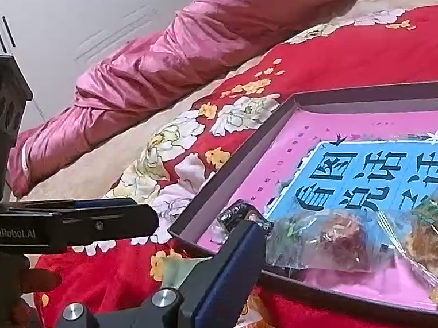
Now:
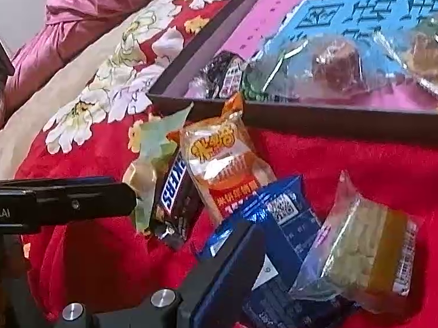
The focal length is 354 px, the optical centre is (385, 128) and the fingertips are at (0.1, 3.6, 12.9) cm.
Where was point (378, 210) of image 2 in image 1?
out of view
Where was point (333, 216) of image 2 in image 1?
out of view
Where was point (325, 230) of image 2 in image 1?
out of view
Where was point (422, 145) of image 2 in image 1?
out of view
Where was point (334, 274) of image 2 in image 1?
out of view
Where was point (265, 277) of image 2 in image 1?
out of view
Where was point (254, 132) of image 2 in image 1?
[267, 296]
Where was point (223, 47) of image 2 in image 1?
[241, 191]
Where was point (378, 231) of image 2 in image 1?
out of view
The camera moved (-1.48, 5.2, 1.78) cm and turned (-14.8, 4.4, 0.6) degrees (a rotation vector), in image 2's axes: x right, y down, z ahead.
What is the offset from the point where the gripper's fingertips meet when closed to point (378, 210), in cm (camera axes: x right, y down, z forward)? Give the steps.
In image 1: out of view, so can't triangulate
Estimated depth ≈ 13.2 cm
Right of the camera = (x − centre x) × depth / focal length = (378 − 385) × 13.2 / 354 = -0.3 cm
Down from the camera = (y − centre y) × depth / focal length = (210 − 128) × 13.2 / 354 = 3.1 cm
Offset = (right, down, depth) − fingertips = (-0.3, 3.1, 13.2) − (0.1, 3.6, 12.9) = (-0.4, -0.5, 0.3) cm
Would the fingertips close on that exact spot? yes
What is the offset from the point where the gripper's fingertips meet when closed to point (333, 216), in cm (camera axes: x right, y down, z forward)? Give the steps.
In image 1: out of view, so can't triangulate
Estimated depth ≈ 13.8 cm
Right of the camera ≈ -2.1 cm
Down from the camera ≈ 3.6 cm
Offset = (right, down, depth) − fingertips = (-2.1, 3.6, 13.8) − (0.1, 3.6, 12.9) = (-2.2, 0.0, 0.9) cm
Would the fingertips close on that exact spot? maybe
